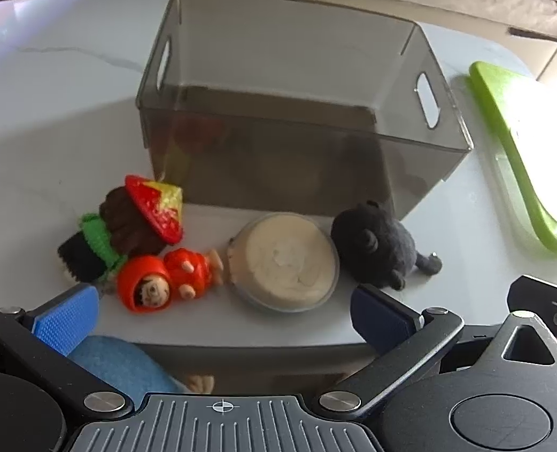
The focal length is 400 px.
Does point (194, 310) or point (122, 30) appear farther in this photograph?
point (122, 30)

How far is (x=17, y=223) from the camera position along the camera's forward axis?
44.3 cm

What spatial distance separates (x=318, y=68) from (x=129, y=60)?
314 mm

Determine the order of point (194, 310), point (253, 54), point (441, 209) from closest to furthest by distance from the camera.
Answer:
point (194, 310)
point (253, 54)
point (441, 209)

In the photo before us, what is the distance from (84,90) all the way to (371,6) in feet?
2.96

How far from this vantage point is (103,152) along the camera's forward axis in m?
0.51

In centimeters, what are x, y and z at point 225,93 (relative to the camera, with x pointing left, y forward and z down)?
(7.2, 54.5, -18.6)

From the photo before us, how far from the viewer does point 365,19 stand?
1.536ft

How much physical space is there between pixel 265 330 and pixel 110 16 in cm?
62.0

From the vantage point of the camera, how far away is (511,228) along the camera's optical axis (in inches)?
23.44

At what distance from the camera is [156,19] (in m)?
0.65

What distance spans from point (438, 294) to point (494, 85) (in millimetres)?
431

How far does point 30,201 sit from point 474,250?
0.64 meters

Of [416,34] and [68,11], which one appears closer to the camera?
[416,34]

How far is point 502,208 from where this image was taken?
2.007ft

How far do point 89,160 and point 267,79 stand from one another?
269 millimetres

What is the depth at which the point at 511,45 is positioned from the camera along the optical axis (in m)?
1.18

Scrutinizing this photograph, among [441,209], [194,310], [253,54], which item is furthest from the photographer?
[441,209]

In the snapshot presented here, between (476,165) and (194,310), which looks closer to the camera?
(194,310)

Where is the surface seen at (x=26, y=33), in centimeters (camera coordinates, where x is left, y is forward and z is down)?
(45.9, 58.1, -35.5)

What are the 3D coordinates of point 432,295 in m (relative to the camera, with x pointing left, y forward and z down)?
(-0.211, 0.516, 0.096)

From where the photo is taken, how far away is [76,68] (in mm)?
567

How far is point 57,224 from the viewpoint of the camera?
45.7 centimetres
